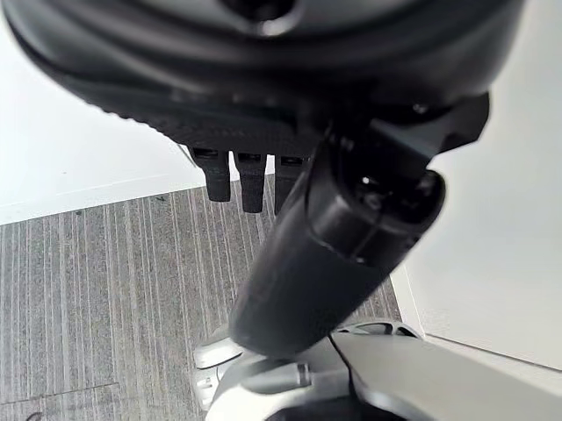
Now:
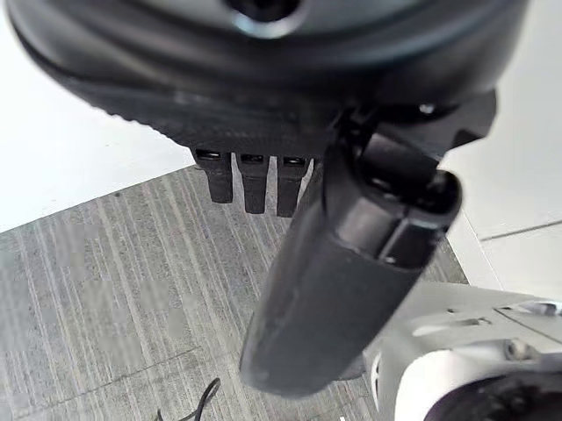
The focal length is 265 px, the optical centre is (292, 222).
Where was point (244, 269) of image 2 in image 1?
[180, 311]
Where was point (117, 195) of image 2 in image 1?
[78, 213]
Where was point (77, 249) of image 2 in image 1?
[30, 260]
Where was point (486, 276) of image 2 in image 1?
hidden
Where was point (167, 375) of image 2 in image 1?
[80, 405]
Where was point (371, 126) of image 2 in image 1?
on the gripper
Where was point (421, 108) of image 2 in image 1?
on the gripper
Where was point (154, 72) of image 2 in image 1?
on the gripper
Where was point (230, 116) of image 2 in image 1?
on the gripper
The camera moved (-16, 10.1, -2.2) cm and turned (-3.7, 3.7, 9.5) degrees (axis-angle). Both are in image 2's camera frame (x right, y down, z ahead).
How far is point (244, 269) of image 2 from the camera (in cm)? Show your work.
Same point in image 1: (180, 311)
Lens distortion: small
With the camera's turn undone = (180, 311) rotated by (3.7, -3.7, -9.5) degrees = (177, 313)
Disparity in x = 177 − 244 = -67 px
Pixels from centre = 177 − 292 = -115 px
Depth = (focal length × move right − pixels from centre × move ahead) / disparity = (265 × (-16) − (-115) × (-2.2)) / (-67) = (-4240 − 253) / (-67) = -4493 / (-67) = 67.1 cm
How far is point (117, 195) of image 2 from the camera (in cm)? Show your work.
Same point in image 1: (78, 213)
Lens distortion: small
With the camera's turn undone = (78, 213) rotated by (3.7, -3.7, -9.5) degrees = (48, 234)
Disparity in x = 48 − 117 = -69 px
Pixels from centre = 48 − 292 = -244 px
Depth = (focal length × move right − pixels from centre × move ahead) / disparity = (265 × (-16) − (-244) × (-2.2)) / (-69) = (-4240 − 536.8) / (-69) = -4776.8 / (-69) = 69.2 cm
